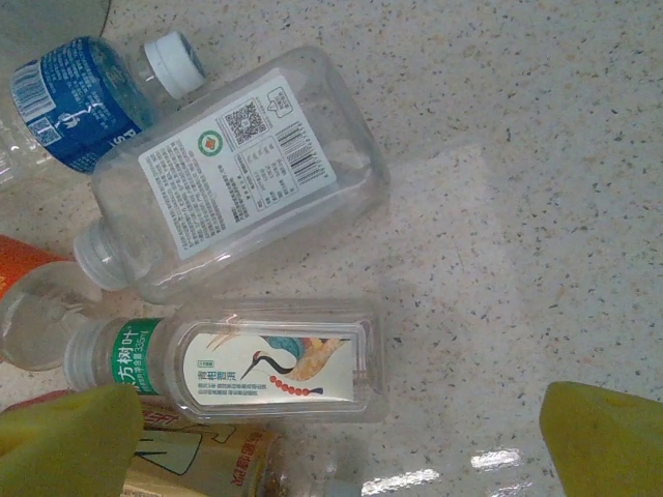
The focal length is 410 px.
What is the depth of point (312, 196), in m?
0.19
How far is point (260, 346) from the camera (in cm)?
17.6
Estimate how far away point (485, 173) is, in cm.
23.0
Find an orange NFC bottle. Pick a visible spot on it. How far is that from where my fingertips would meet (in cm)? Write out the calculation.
Where the fingertips would meet: at (339, 403), depth ≈ 9.3 cm
Orange NFC bottle: at (47, 294), depth ≈ 19.6 cm
Ahead = object depth − fingertip depth = 19.6 − 9.3 = 10.3 cm
Right of the fingertips ≈ -14.1 cm
Down from the fingertips ≈ -1.4 cm
Straight-line distance = √(ahead² + right² + down²) = √(10.3² + (-14.1)² + (-1.4)²) = 17.5 cm
